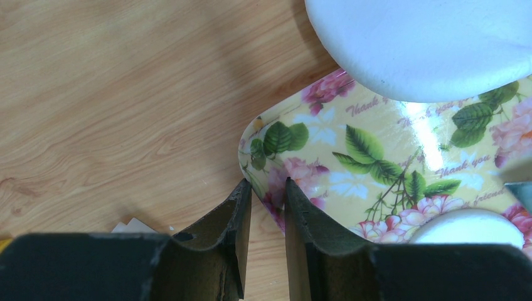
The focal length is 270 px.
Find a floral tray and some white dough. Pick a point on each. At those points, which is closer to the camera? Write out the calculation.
Floral tray: at (392, 162), depth ≈ 14.0 cm
White dough: at (433, 50), depth ≈ 9.3 cm
Depths: 9.3 < 14.0
Closer to the camera: white dough
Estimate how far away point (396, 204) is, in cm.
15.0
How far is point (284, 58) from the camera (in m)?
0.127
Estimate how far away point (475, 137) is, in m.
0.131
